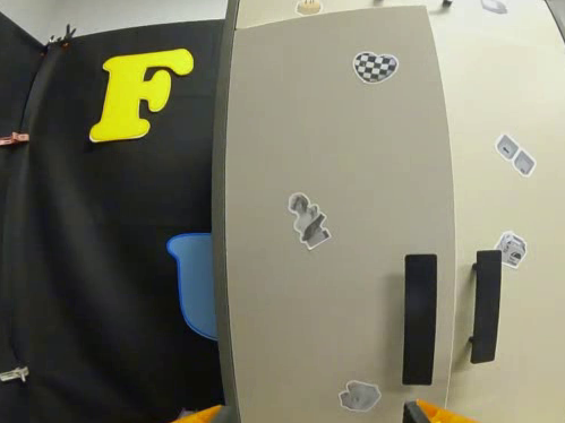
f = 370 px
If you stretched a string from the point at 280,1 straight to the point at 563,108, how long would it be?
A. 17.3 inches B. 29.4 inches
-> A
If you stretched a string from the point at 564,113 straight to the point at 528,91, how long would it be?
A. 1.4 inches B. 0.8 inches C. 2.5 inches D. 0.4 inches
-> C
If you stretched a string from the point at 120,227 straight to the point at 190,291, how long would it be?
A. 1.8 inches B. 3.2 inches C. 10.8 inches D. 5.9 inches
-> C
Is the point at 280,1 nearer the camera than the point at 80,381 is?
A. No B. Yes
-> B
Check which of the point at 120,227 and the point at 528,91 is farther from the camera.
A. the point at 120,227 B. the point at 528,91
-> A
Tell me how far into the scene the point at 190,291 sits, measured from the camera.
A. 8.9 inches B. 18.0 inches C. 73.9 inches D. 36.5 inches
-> D
